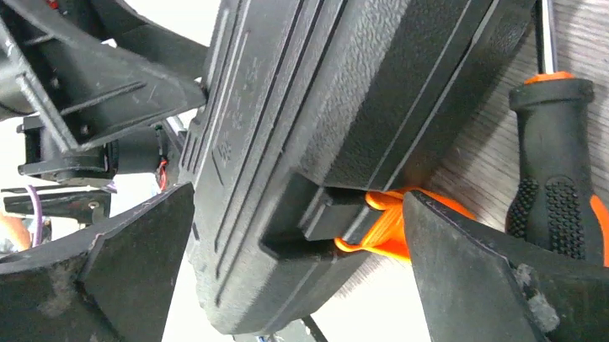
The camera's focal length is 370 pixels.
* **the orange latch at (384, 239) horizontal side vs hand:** right
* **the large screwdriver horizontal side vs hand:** right
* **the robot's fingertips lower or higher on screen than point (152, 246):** higher
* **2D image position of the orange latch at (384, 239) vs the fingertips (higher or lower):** lower
